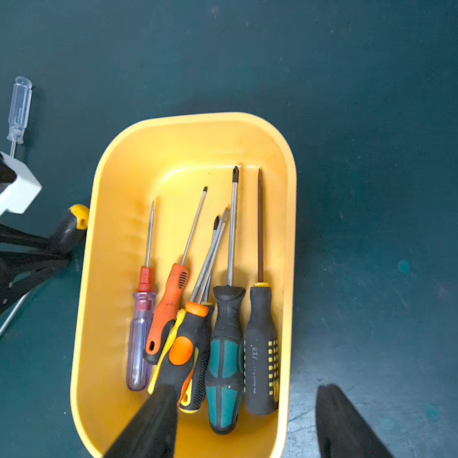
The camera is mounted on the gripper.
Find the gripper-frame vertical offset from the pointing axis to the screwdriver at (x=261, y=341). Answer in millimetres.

79mm down

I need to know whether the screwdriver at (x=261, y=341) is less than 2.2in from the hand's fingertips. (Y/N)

N

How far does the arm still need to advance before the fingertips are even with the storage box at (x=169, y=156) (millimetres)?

approximately 217mm

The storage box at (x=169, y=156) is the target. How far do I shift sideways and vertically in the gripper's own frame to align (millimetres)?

69mm to the left, 39mm up

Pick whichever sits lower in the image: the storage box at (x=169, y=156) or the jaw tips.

the jaw tips

